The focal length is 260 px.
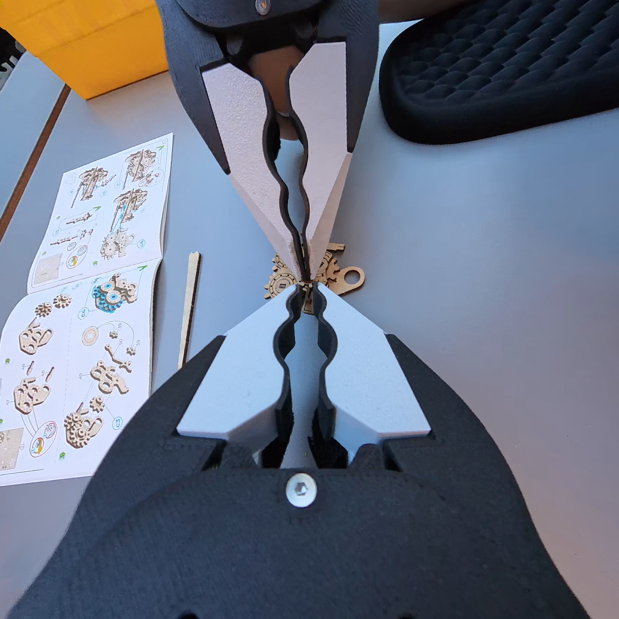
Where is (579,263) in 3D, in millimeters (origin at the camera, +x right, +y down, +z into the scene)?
(145, -25, 140)

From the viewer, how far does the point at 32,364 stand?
20.1 centimetres

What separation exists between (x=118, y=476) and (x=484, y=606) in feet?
0.229

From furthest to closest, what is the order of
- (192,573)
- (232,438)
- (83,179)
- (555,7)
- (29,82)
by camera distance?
(29,82) > (83,179) > (555,7) > (232,438) > (192,573)

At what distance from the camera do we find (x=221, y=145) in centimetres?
12.3

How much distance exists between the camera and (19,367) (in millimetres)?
203

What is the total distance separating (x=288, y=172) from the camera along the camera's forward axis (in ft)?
0.701

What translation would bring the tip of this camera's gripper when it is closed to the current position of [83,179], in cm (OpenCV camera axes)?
(-24.4, -12.6, 12.9)

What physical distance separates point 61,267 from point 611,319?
391 millimetres

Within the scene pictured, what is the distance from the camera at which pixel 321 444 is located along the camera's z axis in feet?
0.458

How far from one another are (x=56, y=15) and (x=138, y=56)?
0.069 meters

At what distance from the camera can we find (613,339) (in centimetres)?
12.5

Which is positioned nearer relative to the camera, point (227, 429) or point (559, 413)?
point (227, 429)

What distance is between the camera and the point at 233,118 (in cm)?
11.9

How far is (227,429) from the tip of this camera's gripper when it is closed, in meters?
0.100

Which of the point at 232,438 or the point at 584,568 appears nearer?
the point at 232,438

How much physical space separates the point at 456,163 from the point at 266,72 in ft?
0.438

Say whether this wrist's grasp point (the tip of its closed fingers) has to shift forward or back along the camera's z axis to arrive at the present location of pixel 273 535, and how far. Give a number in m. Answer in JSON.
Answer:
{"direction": "back", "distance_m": 0.108}

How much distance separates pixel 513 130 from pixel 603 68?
0.155 ft

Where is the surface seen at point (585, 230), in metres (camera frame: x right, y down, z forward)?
(0.154, -0.044, 0.145)

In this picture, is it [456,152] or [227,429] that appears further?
[456,152]

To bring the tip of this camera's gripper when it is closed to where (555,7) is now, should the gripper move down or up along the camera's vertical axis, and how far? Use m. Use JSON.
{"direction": "up", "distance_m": 0.196}

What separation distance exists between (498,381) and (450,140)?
16.5 centimetres

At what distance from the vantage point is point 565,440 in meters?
0.117

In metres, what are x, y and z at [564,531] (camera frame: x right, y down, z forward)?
(0.105, 0.091, 0.107)

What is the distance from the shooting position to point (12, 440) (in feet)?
0.613

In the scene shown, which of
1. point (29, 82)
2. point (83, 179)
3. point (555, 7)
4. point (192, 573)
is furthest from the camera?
point (29, 82)
